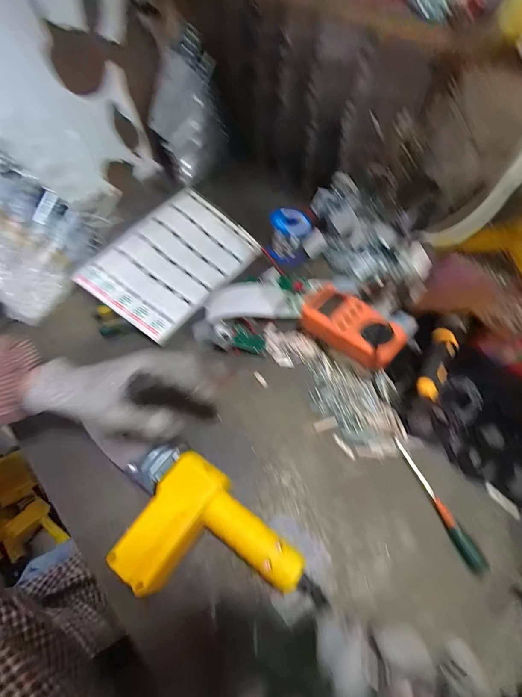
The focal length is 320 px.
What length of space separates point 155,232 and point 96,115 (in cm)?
27.0

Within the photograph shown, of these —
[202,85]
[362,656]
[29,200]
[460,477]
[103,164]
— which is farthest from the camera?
[103,164]

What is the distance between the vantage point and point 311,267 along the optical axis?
55.1cm

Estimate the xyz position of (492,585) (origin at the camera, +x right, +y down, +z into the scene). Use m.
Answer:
(0.225, 0.230, 0.310)

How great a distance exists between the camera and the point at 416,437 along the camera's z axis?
387mm

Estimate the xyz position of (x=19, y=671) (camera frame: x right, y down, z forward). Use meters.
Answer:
(-0.164, 0.219, 0.217)

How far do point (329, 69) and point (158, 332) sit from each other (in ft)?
1.68

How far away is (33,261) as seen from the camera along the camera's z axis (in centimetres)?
43.8

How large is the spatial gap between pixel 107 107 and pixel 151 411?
58.4cm

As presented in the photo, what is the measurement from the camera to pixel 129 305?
1.501ft

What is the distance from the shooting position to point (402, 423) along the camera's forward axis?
1.293ft

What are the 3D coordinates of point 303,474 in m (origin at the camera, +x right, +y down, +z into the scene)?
(0.049, 0.146, 0.370)

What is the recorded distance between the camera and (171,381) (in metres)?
0.33

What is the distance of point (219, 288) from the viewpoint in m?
0.49

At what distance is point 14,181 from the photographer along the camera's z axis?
1.289 feet

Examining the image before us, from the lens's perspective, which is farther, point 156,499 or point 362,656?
point 156,499

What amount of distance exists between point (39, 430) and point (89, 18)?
2.090ft

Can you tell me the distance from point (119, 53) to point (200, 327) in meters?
0.51

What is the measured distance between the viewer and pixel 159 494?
0.31 m

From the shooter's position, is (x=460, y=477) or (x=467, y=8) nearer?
(x=467, y=8)

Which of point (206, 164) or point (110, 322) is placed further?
point (206, 164)

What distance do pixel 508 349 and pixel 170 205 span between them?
536 millimetres

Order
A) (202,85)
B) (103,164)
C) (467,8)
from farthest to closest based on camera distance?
1. (103,164)
2. (202,85)
3. (467,8)
